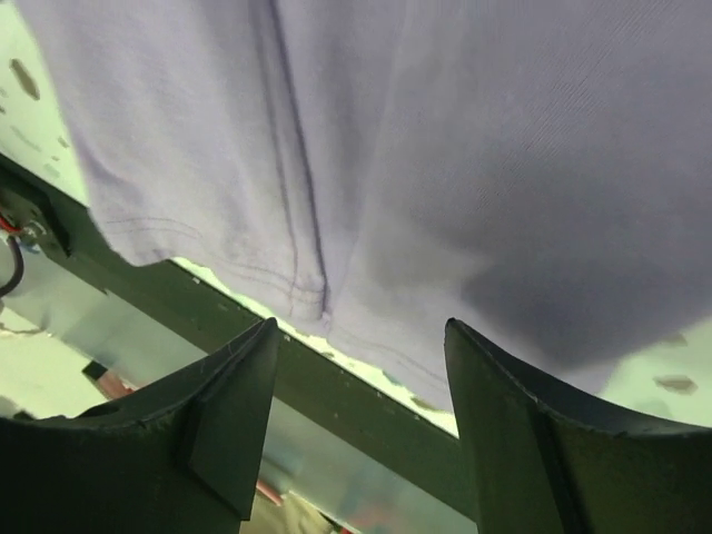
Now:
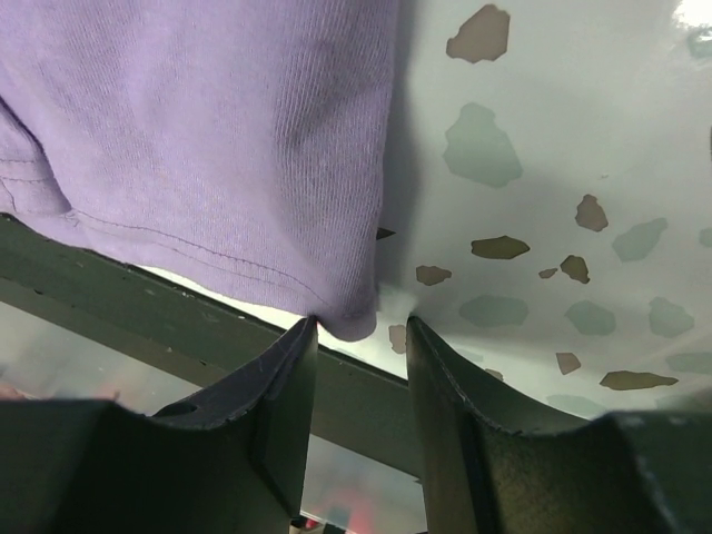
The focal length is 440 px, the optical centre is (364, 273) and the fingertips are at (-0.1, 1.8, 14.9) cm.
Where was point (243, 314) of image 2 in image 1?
[418, 415]
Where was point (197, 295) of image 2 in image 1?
[388, 397]
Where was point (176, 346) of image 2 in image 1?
[343, 416]
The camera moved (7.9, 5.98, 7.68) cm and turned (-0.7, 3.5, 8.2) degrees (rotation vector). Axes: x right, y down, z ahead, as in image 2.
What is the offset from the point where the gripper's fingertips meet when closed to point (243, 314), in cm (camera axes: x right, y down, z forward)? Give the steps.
Same point in image 1: (418, 415)
Lens distortion: small
With the camera's turn undone = (418, 415) rotated by (0.7, -3.5, -8.2) degrees = (410, 401)
Disparity in x = 410 - 243 = 167 px
Pixels from centre = 410 - 364 = 46 px
Depth = (focal length · move right - pixels from centre · move ahead) / disparity = (440 · 7.9 - 46 · 7.68) / 167 = (3476 - 353.28) / 167 = 3122.72 / 167 = 18.7 cm
Right of the camera = (x - centre x) · depth / focal length = (243 - 364) · 18.7 / 440 = -5.1 cm
Down from the camera = (y - centre y) · depth / focal length = (314 - 273) · 18.7 / 440 = 1.7 cm
Offset = (right, down, depth) - fingertips = (-5.1, 1.7, 18.7) - (-0.1, 1.8, 14.9) = (-5.0, -0.1, 3.8) cm
Is that point where the fingertips would close? no
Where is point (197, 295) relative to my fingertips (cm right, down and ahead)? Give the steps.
Same point in image 1: (388, 397)
Lens distortion: small
With the camera's turn undone = (388, 397) rotated by (0.7, -3.5, -8.2) degrees = (378, 388)
Disparity in x = 378 - 197 = 181 px
Pixels from centre = 378 - 364 = 14 px
Depth = (focal length · move right - pixels from centre · move ahead) / disparity = (440 · 7.9 - 14 · 7.68) / 181 = (3476 - 107.52) / 181 = 3368.48 / 181 = 18.6 cm
Right of the camera = (x - centre x) · depth / focal length = (197 - 364) · 18.6 / 440 = -7.1 cm
Down from the camera = (y - centre y) · depth / focal length = (295 - 273) · 18.6 / 440 = 0.9 cm
Offset = (right, down, depth) - fingertips = (-7.1, 0.9, 18.6) - (-0.1, 1.8, 14.9) = (-7.0, -0.9, 3.7) cm
Is that point where the fingertips would close? no
